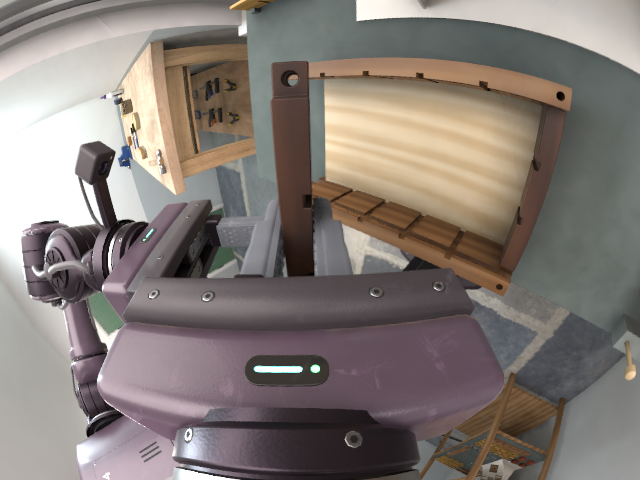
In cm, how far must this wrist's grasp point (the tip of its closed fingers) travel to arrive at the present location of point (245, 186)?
226.4

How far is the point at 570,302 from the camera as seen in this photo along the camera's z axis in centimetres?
18.3

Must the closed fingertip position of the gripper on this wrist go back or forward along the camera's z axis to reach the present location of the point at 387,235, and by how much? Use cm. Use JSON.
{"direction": "forward", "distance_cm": 9.0}

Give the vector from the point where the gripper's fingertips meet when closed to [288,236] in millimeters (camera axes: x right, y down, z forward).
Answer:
(-3, 16, -34)

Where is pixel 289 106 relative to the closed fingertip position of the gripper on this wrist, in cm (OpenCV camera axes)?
(0.1, -3.6, -7.0)

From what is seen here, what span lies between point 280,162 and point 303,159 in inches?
0.40

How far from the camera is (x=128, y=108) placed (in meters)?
1.01

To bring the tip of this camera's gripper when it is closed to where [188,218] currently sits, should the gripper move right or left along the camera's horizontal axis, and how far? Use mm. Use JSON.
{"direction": "left", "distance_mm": 87}

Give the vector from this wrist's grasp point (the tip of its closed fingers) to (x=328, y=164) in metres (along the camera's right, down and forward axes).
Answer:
(0.025, -0.087, 0.182)

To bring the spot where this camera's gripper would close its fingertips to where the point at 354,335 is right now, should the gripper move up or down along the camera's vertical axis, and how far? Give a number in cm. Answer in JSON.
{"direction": "down", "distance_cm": 4.2}

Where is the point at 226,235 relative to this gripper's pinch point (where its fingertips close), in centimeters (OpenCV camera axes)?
(-6.2, 1.5, 3.1)

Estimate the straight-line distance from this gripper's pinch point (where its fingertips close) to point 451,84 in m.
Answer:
0.18

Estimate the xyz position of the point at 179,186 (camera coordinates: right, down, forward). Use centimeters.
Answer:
(-56.5, -21.5, 90.0)

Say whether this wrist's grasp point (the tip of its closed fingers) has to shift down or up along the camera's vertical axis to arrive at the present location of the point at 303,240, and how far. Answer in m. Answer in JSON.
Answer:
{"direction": "down", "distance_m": 0.018}

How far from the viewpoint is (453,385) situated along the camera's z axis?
0.149ft

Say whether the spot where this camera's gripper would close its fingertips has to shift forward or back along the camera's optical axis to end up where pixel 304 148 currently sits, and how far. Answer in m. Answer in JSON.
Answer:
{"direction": "back", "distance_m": 0.059}

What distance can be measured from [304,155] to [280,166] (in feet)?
0.04

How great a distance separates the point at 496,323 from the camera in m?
1.10

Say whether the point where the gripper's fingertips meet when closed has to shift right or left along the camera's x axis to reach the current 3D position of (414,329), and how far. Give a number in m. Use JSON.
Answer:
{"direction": "right", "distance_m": 0.037}

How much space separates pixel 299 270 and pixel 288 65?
0.343 feet
